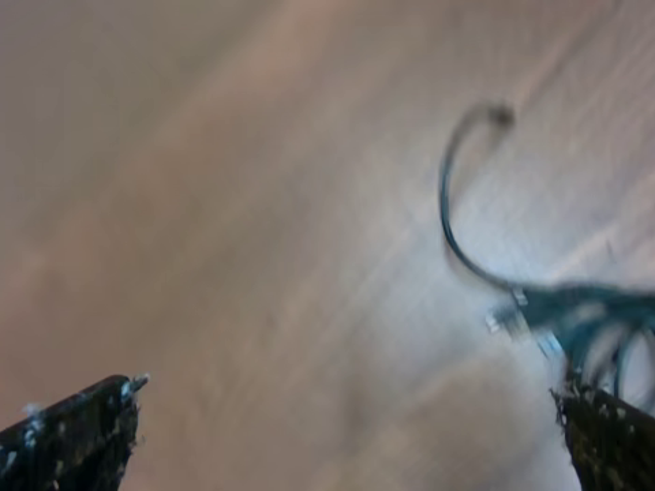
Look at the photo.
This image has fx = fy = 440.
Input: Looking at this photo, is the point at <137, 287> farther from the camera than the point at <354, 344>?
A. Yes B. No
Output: A.
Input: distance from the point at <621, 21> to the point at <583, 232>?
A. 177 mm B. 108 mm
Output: A.
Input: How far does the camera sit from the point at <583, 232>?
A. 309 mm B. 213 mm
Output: A.
